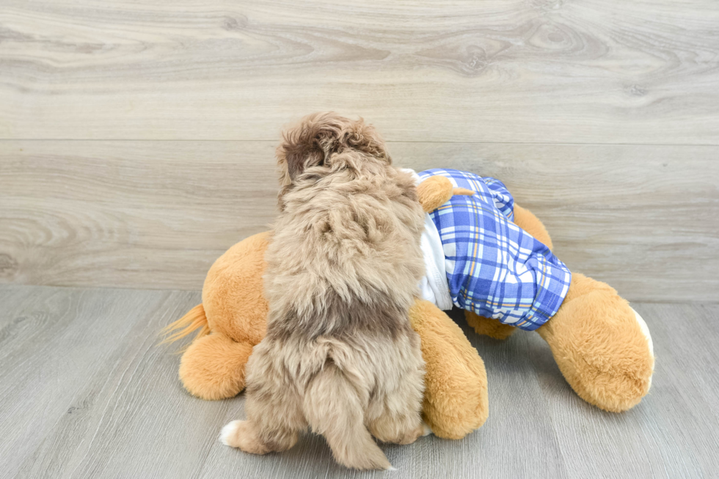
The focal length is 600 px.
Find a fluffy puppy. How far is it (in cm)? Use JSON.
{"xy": [338, 301], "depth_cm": 43.4}
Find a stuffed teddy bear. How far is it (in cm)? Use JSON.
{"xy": [447, 354], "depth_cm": 49.4}
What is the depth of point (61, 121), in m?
0.663
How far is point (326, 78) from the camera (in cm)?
61.7
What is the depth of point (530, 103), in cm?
61.0
